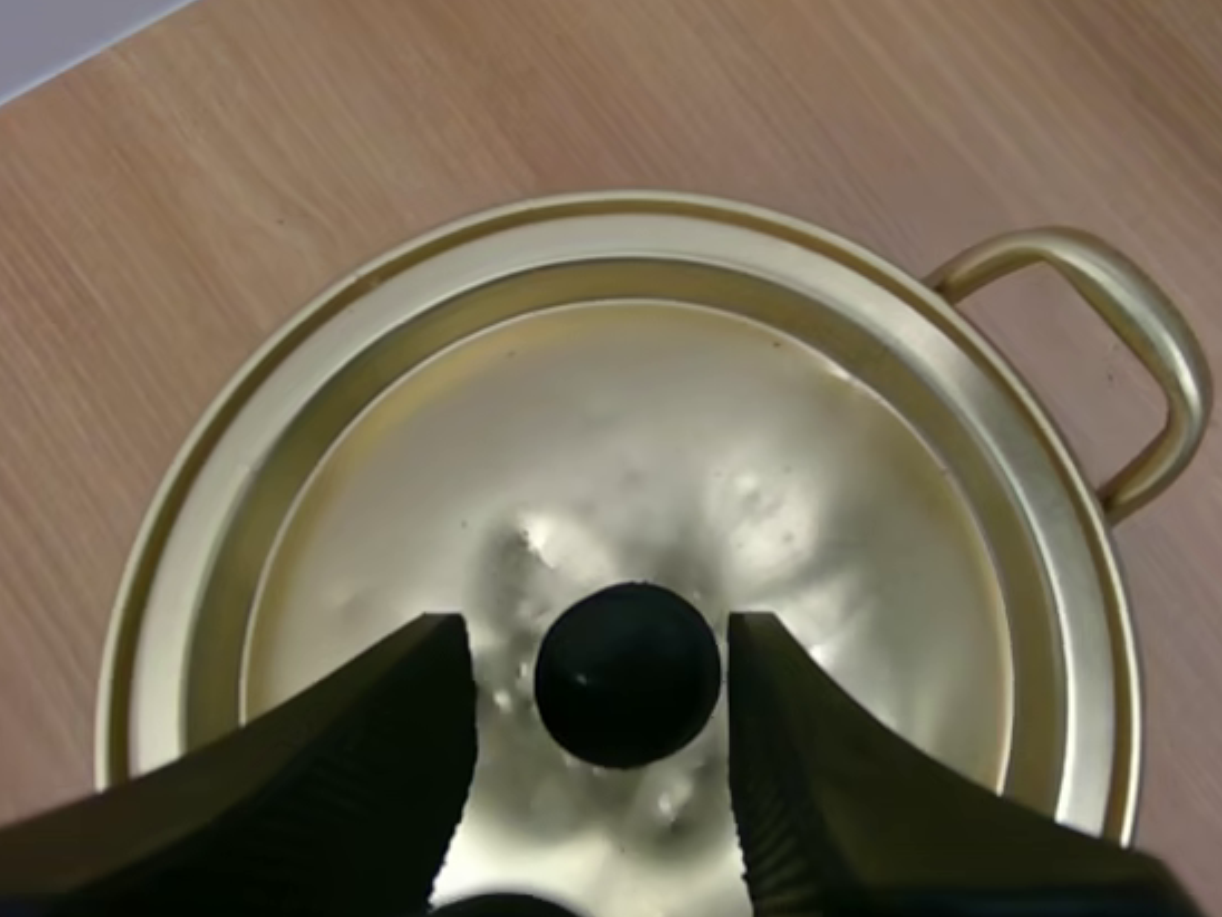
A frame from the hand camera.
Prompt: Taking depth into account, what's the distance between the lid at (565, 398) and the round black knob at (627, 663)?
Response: roughly 6.1 centimetres

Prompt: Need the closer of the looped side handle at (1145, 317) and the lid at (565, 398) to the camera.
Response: the looped side handle

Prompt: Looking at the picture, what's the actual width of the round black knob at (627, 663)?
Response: roughly 2.5 centimetres

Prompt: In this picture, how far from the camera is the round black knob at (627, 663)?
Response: roughly 11.7 centimetres

